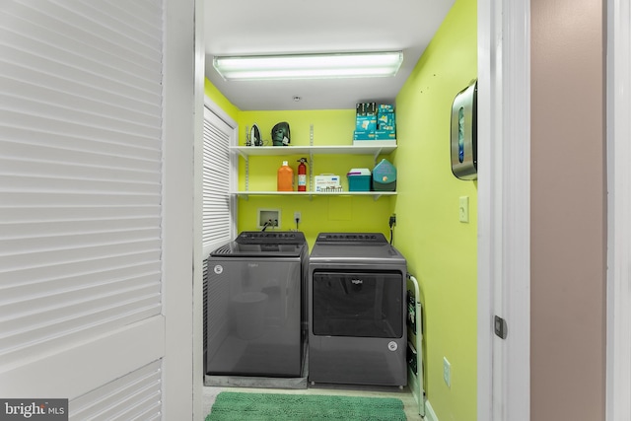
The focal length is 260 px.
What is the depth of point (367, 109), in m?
2.471
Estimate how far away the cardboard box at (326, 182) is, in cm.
256.8
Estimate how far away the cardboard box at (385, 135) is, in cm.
245.7
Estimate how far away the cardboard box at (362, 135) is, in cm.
244.7
